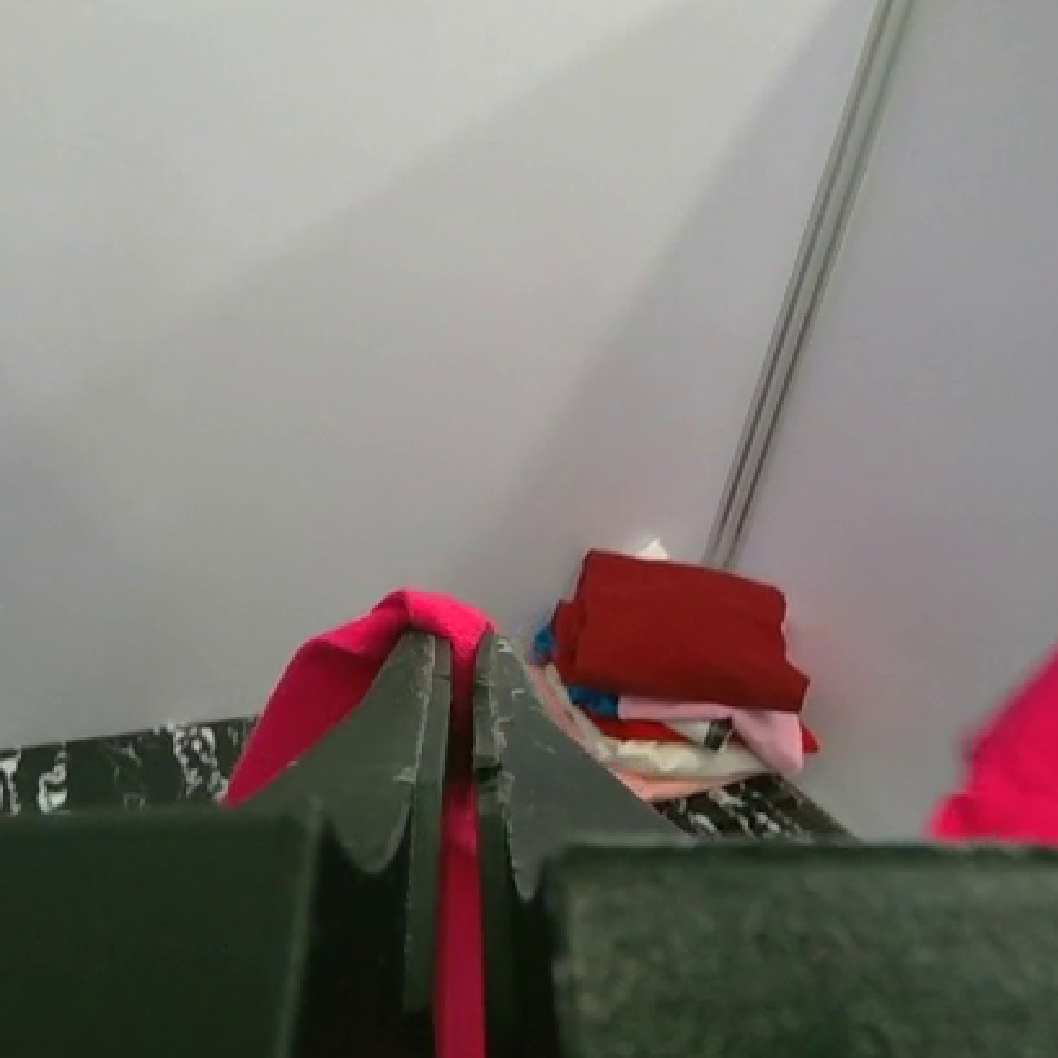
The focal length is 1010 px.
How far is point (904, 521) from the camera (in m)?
1.034
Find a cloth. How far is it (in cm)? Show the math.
Position in the image: (650, 629)
Edges: (556, 613), (784, 648)
Size in the image = √((784 − 556)² + (648 − 613)²) = 231 px
Physical size ≈ 23.5 cm
Distance = focal length × physical size / size in the image = 1010 × 23.5 / 231 = 102.7 cm
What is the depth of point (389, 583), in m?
1.021
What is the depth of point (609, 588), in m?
1.067
